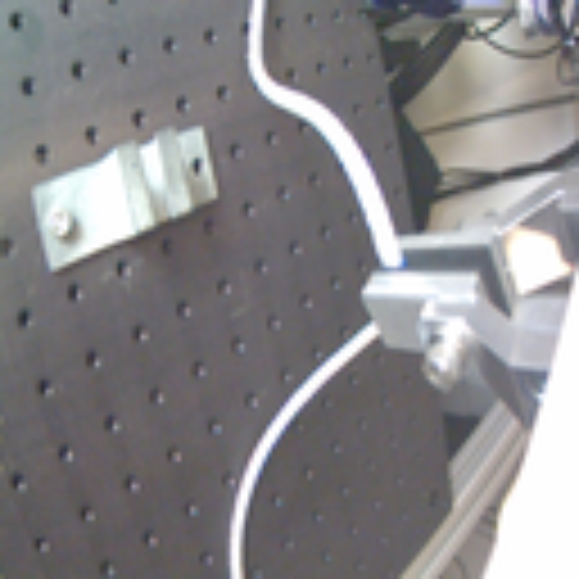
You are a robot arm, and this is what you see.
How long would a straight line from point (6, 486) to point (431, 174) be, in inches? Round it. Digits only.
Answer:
35
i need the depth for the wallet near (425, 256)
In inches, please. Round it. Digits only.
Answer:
no wallet visible
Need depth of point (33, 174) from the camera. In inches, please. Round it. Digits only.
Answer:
8
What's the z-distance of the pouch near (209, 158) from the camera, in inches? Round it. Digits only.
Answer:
not in frame
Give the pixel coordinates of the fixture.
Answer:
(124, 192)
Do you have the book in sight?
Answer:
no
